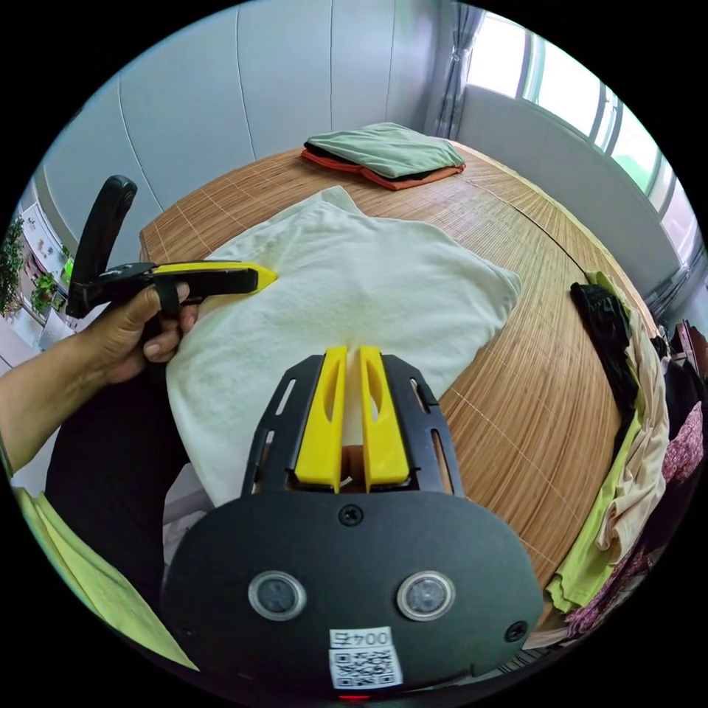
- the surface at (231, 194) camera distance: 28cm
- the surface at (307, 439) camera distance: 7cm
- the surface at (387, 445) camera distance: 7cm
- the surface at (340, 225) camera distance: 21cm
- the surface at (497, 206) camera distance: 31cm
